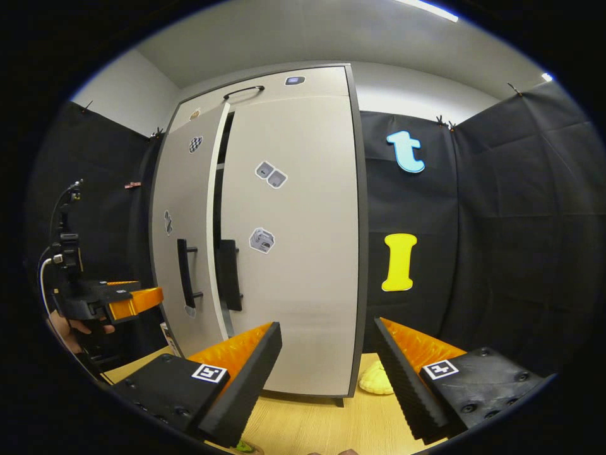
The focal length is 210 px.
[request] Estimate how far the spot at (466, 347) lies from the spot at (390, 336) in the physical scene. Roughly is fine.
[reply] The distance is about 113 cm.
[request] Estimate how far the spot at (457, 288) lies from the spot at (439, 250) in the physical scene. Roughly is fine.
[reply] The distance is about 27 cm.
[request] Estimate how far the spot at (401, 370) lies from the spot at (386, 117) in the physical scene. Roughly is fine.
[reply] The distance is about 128 cm.
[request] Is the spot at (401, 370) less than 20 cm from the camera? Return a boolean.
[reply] True
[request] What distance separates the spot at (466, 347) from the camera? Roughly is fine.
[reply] I'd estimate 60 cm.
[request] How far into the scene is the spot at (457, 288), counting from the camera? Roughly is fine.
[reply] Roughly 80 cm from the viewpoint.
